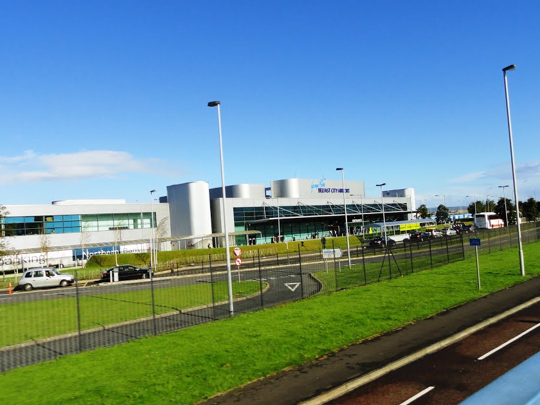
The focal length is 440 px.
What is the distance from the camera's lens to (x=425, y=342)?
12.6 metres

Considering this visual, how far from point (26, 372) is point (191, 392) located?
15.9 feet

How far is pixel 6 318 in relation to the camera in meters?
19.4

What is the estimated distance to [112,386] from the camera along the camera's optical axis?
32.7 feet

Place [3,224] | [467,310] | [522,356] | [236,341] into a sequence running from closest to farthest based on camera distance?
[522,356]
[236,341]
[467,310]
[3,224]

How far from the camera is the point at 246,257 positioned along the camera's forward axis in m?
57.1

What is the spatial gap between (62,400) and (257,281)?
21187 millimetres

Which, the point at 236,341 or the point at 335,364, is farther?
the point at 236,341

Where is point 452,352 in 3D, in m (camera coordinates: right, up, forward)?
(4.85, -3.99, 11.71)

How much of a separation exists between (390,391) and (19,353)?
11370 millimetres

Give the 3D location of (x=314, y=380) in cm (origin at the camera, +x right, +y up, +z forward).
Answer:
(103, -412, 1012)

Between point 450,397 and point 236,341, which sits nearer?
point 450,397

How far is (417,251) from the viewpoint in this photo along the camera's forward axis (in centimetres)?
4384

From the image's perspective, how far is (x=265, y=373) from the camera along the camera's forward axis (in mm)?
10702

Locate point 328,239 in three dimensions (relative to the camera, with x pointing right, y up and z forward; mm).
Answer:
(9170, -5816, 68634)

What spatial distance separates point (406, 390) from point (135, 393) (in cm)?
584

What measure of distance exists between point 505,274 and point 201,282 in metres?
18.7

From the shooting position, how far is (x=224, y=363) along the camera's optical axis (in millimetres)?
11444

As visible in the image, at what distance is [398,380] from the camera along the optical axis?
9.98 meters

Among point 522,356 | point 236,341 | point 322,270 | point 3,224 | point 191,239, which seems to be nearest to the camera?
point 522,356

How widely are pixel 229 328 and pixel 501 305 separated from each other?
34.0 ft

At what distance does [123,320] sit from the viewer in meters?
18.0

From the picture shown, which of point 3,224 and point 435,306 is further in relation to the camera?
point 3,224
